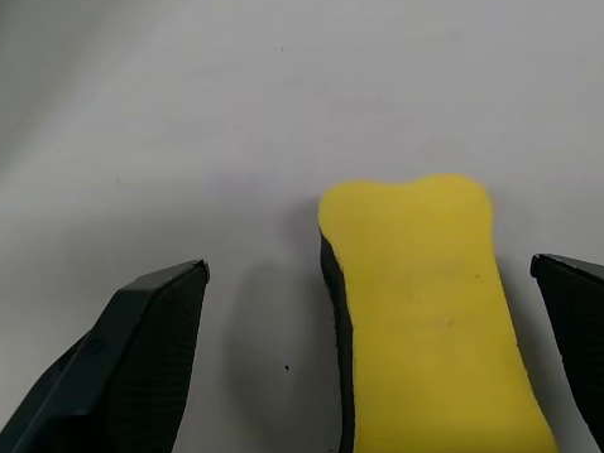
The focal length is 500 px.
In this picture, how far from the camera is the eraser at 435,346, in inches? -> 3.5 inches.
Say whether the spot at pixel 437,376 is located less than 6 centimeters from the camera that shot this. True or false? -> False.
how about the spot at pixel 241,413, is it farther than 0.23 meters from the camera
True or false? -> False.
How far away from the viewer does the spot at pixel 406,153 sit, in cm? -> 14.0 centimeters.
